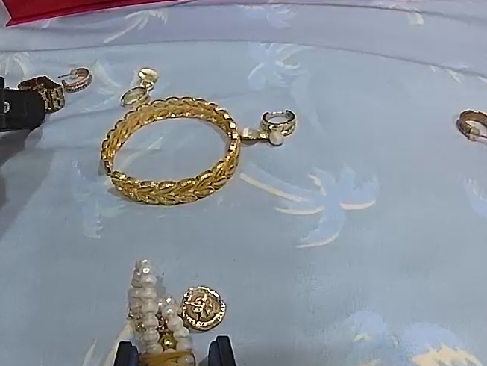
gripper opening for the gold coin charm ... 1.4 centimeters
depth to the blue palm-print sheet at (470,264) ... 12.9 centimeters
